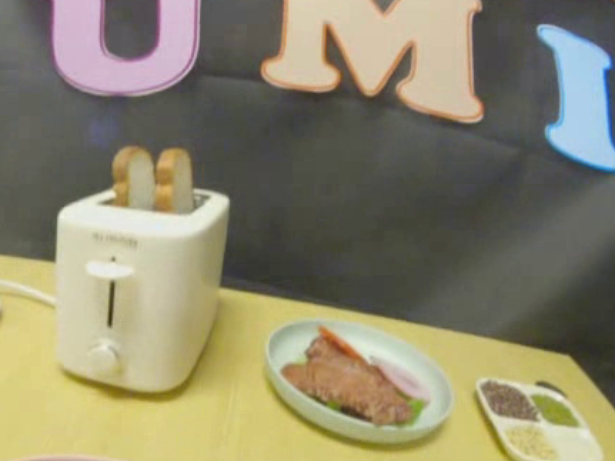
What's the depth to the point at (401, 107) (millimeters)?
Answer: Measured from the camera, the point at (401, 107) is 701 millimeters away.
What's the depth to the point at (370, 123) (millimeters)?
Answer: Measured from the camera, the point at (370, 123) is 706 millimeters away.
What's the depth to the point at (356, 388) (millimeters)?
Answer: Measured from the camera, the point at (356, 388) is 388 millimeters away.
What's the depth to the point at (418, 109) (millimeters)?
Answer: Measured from the camera, the point at (418, 109) is 702 millimeters away.
